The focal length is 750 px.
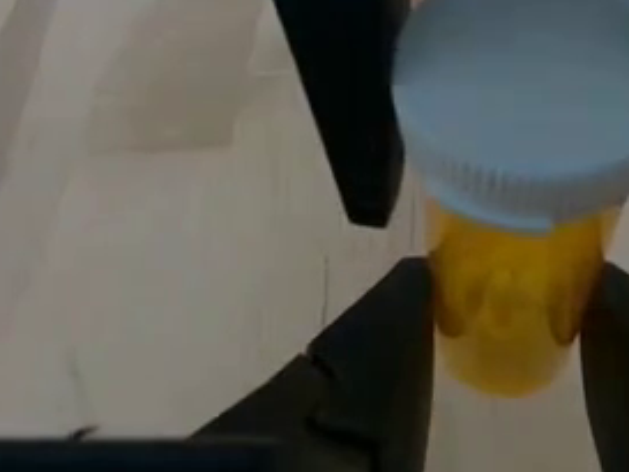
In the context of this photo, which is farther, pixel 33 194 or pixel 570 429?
pixel 33 194

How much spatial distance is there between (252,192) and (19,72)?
0.103 m

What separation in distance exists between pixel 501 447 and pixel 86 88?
16.8cm

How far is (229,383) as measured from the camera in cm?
17.3

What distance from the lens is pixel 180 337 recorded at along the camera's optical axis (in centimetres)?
18.3

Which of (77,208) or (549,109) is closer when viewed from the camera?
(549,109)

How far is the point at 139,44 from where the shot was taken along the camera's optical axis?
0.250 m

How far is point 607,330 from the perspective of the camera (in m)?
0.084

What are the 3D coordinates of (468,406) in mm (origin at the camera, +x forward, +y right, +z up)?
(155, 32, -35)

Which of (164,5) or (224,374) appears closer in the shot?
(224,374)

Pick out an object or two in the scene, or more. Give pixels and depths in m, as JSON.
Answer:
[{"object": "white cap", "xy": [526, 120], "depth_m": 0.060}]

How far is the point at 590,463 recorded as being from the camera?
142 millimetres

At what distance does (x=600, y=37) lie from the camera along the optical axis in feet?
0.209

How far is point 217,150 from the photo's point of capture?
0.214 m

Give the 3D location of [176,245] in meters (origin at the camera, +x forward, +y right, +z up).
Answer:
(0.199, -0.034, -0.002)

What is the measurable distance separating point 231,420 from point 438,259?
3.1cm

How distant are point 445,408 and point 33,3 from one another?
0.693ft

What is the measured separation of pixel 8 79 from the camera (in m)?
0.255
